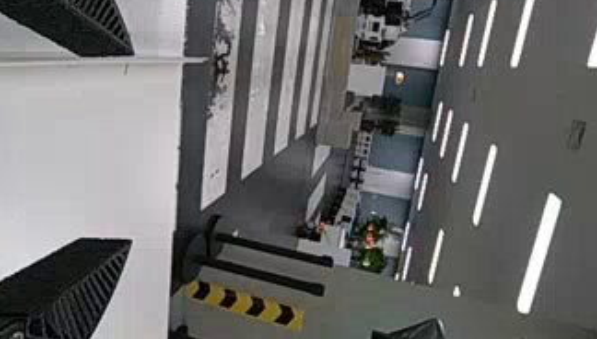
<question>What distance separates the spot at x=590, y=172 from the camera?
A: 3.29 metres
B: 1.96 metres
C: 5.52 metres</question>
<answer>A</answer>
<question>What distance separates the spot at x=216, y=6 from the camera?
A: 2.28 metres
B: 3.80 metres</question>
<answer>A</answer>
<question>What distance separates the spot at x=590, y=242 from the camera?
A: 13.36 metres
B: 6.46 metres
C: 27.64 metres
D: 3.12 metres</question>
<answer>D</answer>
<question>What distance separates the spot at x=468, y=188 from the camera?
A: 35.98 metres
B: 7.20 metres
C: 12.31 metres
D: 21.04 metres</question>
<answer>B</answer>
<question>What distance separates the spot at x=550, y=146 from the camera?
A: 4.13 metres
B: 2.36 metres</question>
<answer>A</answer>
